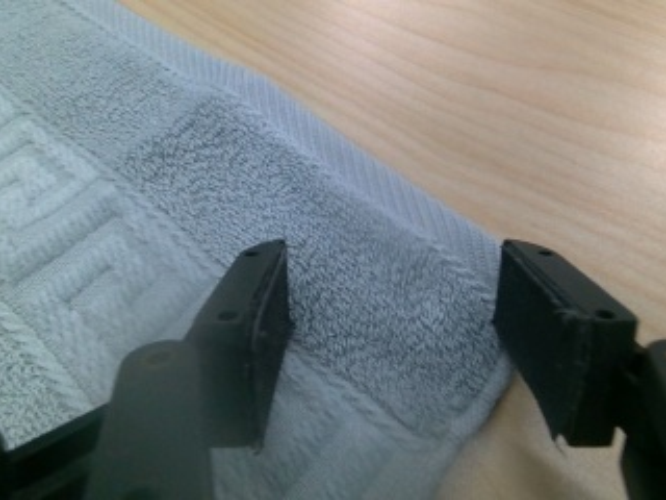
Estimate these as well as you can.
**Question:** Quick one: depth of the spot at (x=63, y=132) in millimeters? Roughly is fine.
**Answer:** 161

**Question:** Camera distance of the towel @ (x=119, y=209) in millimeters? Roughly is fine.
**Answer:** 134

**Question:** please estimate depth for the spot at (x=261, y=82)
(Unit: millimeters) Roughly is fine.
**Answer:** 159

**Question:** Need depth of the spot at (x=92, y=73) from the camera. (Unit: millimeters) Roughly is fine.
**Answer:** 174

